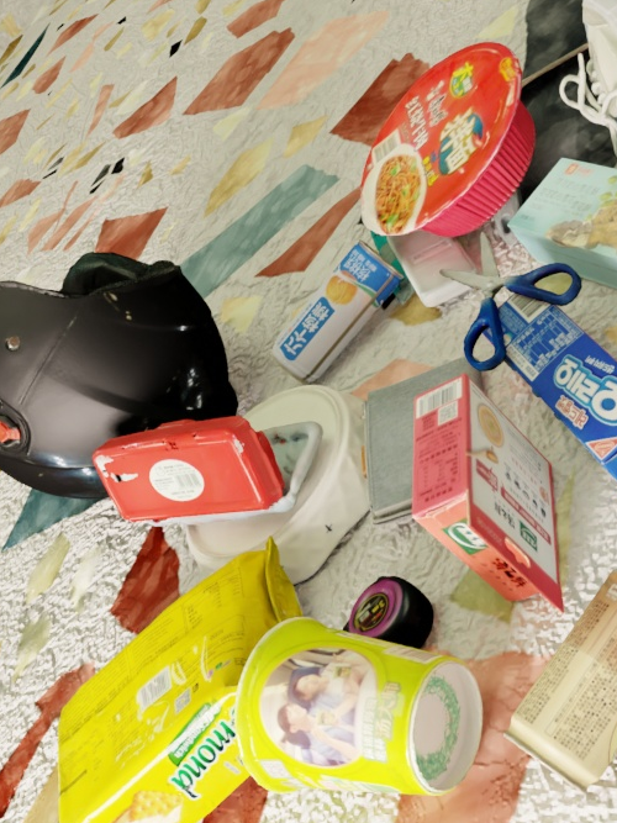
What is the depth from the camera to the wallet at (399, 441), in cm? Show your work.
Opposite edges: (464, 359), (373, 520)
Physical size across the view ≈ 14.2 cm
Size in pixels = √((464 - 373)² + (520 - 359)²) = 185 px
Focal length ≈ 1130 px
Depth = focal length × physical size / size in pixels = 1130 × 14.2 / 185 = 86.7 cm
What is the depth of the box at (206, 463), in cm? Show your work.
Opposite edges: (92, 458), (323, 433)
Physical size across the view ≈ 19.1 cm
Size in pixels = √((323 - 92)² + (458 - 433)²) = 232 px
Depth = focal length × physical size / size in pixels = 1130 × 19.1 / 232 = 93.0 cm
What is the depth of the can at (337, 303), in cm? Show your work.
Opposite edges: (384, 260), (291, 375)
Physical size across the view ≈ 13.5 cm
Size in pixels = √((384 - 291)² + (375 - 260)²) = 148 px
Depth = focal length × physical size / size in pixels = 1130 × 13.5 / 148 = 103.1 cm
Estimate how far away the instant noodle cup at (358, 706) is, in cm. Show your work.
Opposite edges: (234, 709), (483, 709)
Physical size across the view ≈ 15.4 cm
Size in pixels = 483 - 234 = 249 px
Depth = focal length × physical size / size in pixels = 1130 × 15.4 / 249 = 69.9 cm
